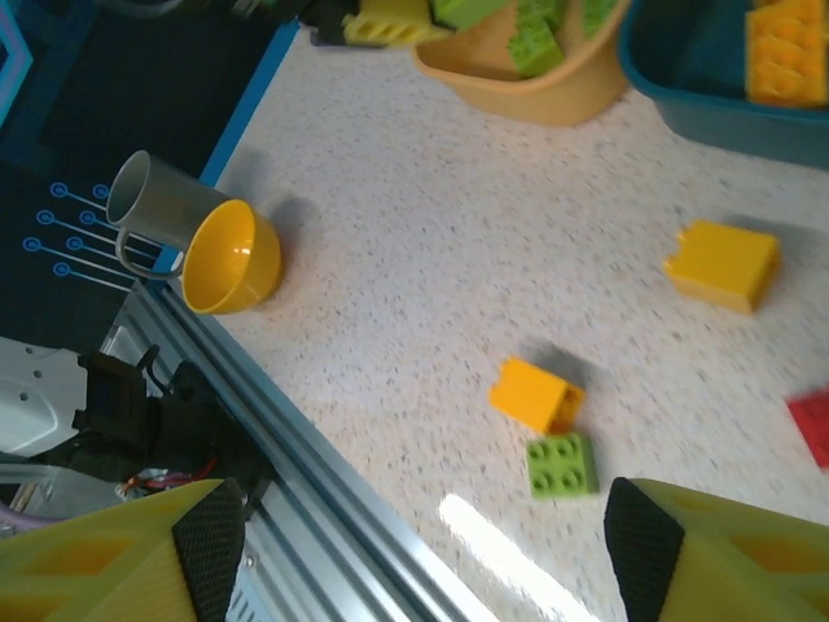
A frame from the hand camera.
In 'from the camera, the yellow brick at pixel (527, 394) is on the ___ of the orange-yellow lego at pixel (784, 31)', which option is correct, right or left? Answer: left
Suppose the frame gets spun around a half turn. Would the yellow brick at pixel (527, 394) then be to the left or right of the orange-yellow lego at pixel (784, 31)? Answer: right
